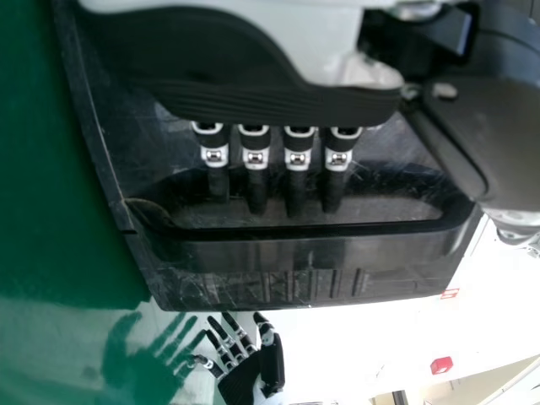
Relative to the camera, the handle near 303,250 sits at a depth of 18.7 cm.
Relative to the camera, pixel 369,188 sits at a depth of 17.8 cm.
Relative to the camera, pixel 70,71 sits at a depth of 13.5 cm.
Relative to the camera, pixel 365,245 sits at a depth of 18.9 cm.
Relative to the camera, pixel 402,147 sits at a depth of 16.5 cm.
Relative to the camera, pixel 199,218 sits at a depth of 18.4 cm.
